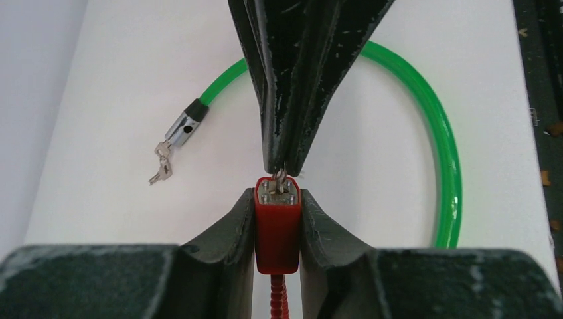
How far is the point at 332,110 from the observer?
0.802ft

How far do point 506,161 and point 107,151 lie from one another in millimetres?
471

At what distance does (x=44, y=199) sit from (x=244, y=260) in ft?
1.863

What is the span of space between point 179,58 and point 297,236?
35.1cm

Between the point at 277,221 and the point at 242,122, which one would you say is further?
the point at 242,122

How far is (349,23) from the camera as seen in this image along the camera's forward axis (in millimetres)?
75

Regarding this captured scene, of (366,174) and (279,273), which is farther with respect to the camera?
(366,174)

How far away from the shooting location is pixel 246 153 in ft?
0.927

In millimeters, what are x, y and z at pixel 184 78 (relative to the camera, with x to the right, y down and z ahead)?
(-127, -106, 366)

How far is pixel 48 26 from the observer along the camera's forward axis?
564 mm

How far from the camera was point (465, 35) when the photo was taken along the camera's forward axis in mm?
204

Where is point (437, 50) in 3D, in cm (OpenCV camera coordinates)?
(11.5, -8.2, 21.2)

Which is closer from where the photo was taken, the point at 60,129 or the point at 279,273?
the point at 279,273

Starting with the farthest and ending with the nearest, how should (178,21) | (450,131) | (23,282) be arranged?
1. (178,21)
2. (450,131)
3. (23,282)

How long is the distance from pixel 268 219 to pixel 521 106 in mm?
179

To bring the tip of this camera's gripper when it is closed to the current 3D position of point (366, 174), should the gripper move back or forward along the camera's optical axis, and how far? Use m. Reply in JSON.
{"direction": "forward", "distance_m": 0.067}

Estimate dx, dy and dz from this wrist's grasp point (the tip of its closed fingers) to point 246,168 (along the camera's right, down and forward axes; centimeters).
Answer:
(-3.3, -1.0, 12.9)

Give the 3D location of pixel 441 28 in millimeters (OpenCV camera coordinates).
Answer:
(119, -100, 214)

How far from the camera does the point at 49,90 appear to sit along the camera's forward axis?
55.4 centimetres

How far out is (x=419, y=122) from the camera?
0.673 ft

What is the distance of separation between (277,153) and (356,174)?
0.130 m

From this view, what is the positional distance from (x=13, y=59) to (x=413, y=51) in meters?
0.666

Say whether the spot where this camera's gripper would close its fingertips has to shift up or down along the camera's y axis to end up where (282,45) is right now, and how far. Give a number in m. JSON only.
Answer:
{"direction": "up", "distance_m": 0.049}

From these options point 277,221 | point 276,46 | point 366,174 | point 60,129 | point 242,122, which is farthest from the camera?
point 60,129

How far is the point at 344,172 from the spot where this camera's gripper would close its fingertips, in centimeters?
9.2

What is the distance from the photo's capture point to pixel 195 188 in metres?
0.308

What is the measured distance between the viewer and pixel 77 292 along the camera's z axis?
3.1cm
